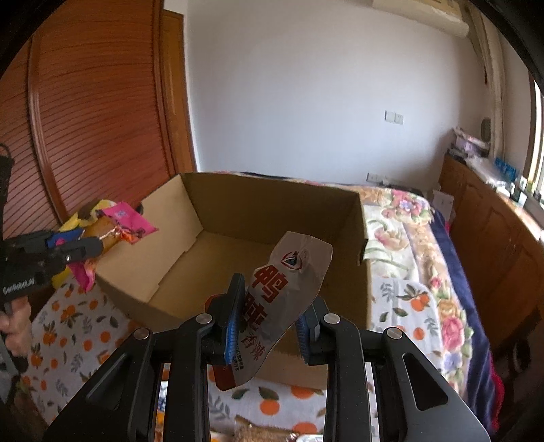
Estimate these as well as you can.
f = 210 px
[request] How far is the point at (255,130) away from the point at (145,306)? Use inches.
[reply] 76.2 in
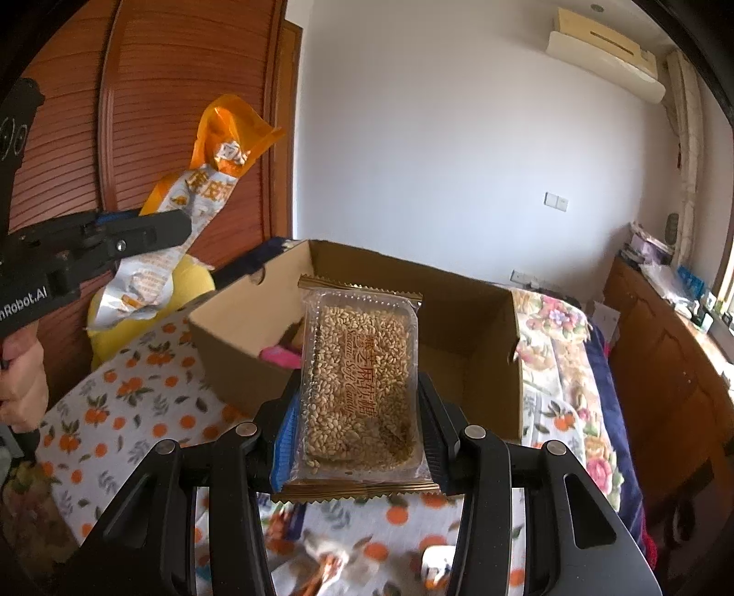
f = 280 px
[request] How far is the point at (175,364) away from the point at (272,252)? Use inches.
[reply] 33.5 in
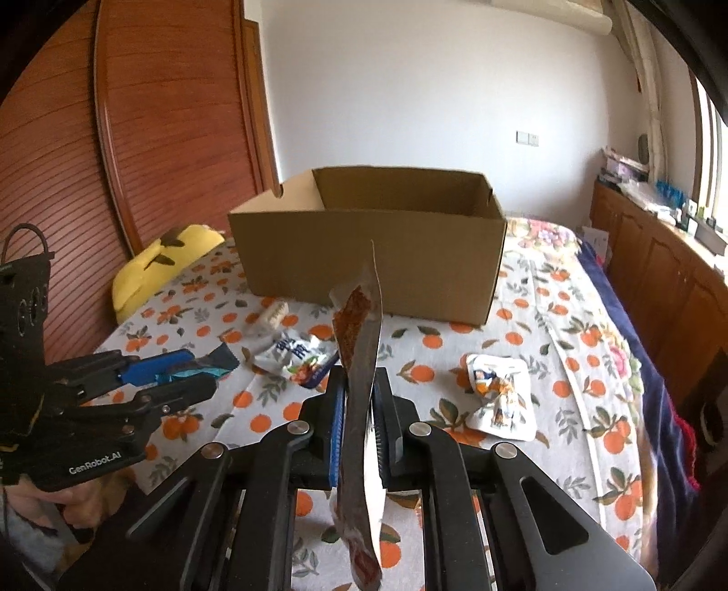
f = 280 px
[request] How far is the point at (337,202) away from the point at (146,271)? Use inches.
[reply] 21.1 in
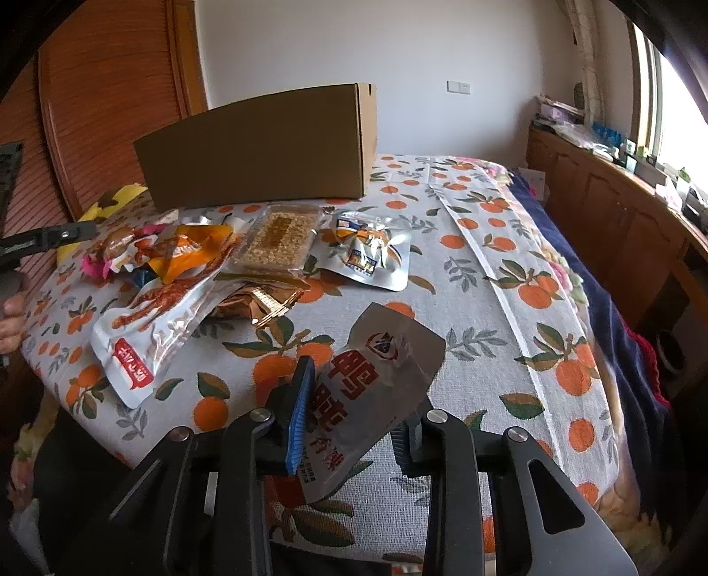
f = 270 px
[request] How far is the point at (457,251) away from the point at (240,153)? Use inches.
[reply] 9.3 in
